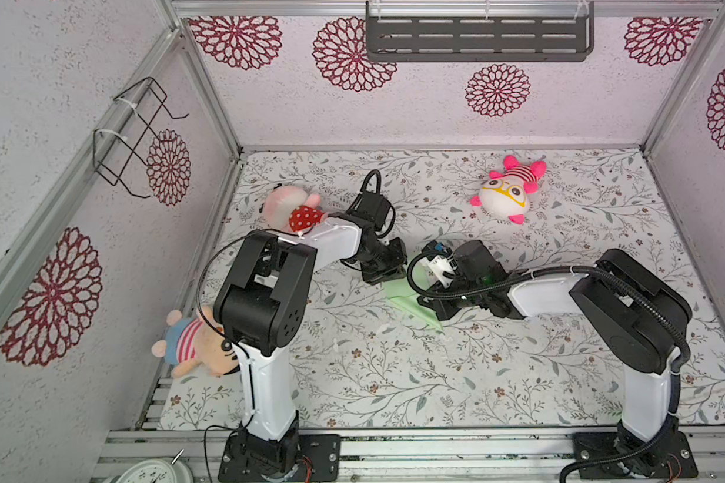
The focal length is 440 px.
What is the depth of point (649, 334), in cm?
50.5
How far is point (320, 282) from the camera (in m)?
0.974
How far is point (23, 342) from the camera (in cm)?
61.6
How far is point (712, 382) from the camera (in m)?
0.841
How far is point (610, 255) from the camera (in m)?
0.569
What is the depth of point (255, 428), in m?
0.630
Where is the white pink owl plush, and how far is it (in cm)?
(505, 195), 102.8 cm
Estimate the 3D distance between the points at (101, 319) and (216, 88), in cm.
59.9
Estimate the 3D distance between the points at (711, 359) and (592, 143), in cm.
63.3
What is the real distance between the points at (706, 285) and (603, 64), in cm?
58.0
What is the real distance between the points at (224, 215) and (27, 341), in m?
0.519
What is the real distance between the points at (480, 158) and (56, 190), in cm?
91.2
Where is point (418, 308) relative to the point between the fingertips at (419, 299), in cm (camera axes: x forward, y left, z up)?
-1.6, 0.2, -1.5
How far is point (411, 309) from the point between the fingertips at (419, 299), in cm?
2.9
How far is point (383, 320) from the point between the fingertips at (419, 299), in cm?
8.7
